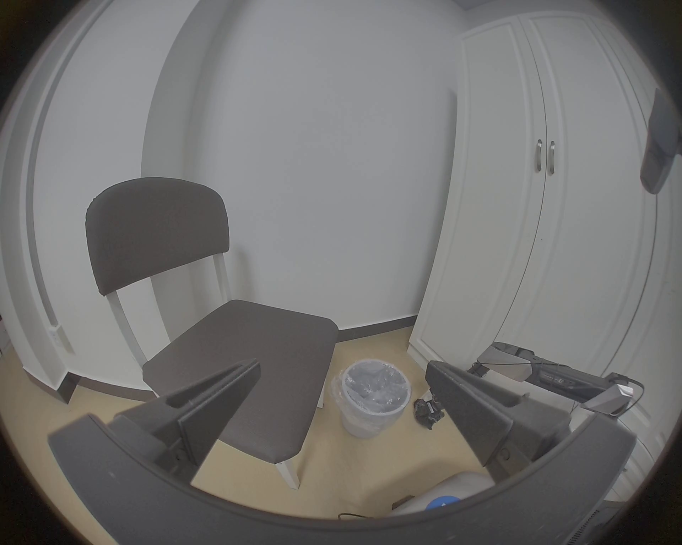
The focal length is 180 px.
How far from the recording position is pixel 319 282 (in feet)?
2.836

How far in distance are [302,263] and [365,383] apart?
1.796 feet

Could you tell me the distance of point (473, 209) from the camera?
603mm

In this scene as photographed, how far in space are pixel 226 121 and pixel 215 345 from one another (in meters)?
0.736

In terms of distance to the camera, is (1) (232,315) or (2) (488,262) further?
(2) (488,262)

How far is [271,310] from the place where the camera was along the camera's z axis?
0.530 meters

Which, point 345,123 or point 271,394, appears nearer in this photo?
point 271,394

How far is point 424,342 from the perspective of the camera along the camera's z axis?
0.869 m

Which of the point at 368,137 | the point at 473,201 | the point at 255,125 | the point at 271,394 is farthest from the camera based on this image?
the point at 368,137

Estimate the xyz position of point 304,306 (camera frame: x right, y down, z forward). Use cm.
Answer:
(-17.7, 16.5, 87.9)

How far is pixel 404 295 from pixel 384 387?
2.147 ft

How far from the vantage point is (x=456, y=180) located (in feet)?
2.148

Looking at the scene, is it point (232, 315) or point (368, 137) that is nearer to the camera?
point (232, 315)

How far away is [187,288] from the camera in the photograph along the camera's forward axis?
0.581m

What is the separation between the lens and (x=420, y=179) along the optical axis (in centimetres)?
85.6

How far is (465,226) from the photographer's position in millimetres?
648

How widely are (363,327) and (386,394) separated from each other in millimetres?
540

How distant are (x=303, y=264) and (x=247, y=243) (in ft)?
0.818

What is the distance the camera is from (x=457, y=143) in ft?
1.994

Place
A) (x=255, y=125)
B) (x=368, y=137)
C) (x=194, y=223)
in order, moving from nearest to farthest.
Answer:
(x=194, y=223)
(x=255, y=125)
(x=368, y=137)

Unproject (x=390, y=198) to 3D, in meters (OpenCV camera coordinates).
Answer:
(0.243, -0.362, 0.837)

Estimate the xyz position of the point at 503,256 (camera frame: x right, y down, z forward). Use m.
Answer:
(0.571, -0.056, 0.511)

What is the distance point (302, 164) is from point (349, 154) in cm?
20.5
